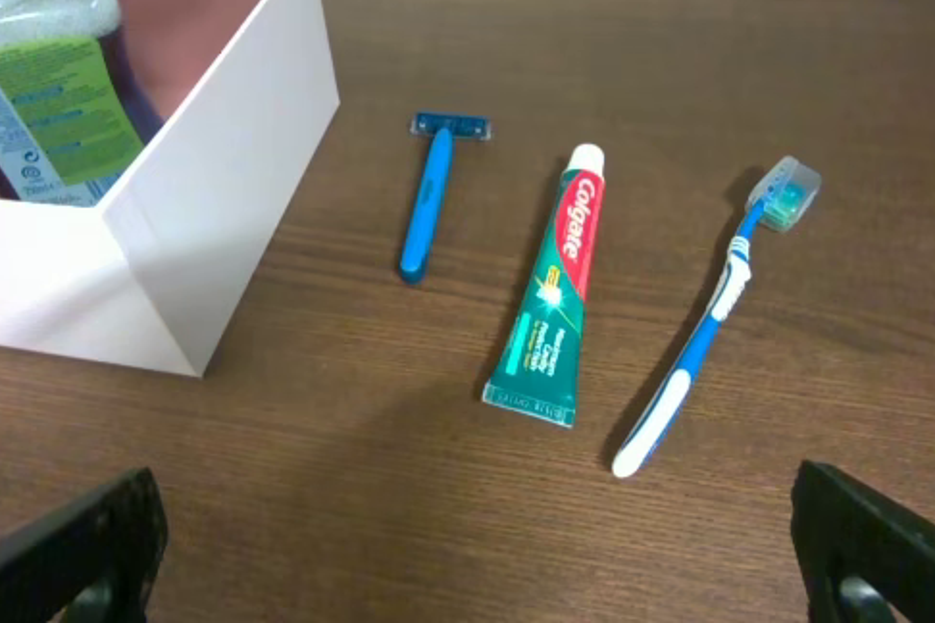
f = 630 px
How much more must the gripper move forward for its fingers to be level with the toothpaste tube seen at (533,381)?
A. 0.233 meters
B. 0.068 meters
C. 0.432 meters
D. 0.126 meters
D. 0.126 meters
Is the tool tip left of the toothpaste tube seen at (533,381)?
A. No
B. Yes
B. Yes
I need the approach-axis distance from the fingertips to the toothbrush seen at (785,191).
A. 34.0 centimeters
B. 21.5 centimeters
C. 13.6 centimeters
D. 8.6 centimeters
B. 21.5 centimeters
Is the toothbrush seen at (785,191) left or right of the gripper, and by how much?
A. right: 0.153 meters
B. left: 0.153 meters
A. right: 0.153 meters
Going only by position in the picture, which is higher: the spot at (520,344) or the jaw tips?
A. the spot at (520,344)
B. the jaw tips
A. the spot at (520,344)
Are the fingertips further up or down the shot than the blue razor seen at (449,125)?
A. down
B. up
A. down
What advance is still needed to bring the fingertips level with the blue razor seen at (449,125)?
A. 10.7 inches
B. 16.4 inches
A. 10.7 inches
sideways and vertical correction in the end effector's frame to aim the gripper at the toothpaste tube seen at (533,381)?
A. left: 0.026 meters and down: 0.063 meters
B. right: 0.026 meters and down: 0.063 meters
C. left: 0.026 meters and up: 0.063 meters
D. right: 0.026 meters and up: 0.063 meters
B. right: 0.026 meters and down: 0.063 meters
